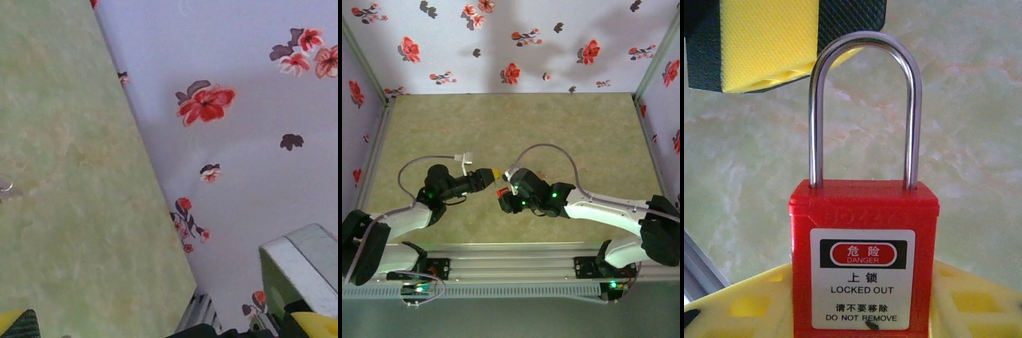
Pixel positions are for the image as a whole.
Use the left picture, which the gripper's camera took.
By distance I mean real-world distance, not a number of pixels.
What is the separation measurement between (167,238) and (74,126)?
282 mm

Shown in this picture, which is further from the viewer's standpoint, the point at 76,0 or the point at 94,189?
the point at 76,0

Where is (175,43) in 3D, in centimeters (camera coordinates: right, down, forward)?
(1.2, -25.0, 76.0)

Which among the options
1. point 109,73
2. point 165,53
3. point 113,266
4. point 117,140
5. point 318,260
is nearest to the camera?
point 318,260

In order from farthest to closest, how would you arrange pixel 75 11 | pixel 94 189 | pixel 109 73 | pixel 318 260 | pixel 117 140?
pixel 109 73 → pixel 75 11 → pixel 117 140 → pixel 94 189 → pixel 318 260

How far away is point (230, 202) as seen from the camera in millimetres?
754

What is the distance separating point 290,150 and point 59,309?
1.792ft

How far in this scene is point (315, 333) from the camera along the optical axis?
0.08 meters

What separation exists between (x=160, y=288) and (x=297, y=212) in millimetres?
331

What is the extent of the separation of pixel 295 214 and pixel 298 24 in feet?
1.17

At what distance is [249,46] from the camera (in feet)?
2.39

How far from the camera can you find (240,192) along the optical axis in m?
0.75

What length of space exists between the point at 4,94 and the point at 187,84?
0.45 meters

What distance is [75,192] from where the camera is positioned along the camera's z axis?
0.42 meters

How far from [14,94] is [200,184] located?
45.9cm

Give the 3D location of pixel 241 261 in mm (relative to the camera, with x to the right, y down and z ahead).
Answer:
(148, 189, 755)

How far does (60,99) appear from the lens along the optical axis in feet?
1.53

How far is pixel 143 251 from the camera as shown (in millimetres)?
537

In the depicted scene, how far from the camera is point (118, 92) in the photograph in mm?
699

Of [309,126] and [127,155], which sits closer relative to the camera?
[127,155]

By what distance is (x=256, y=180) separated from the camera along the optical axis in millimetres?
740

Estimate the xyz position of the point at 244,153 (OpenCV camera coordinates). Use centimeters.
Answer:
(14.8, -3.0, 74.3)

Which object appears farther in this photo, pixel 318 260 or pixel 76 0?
pixel 76 0
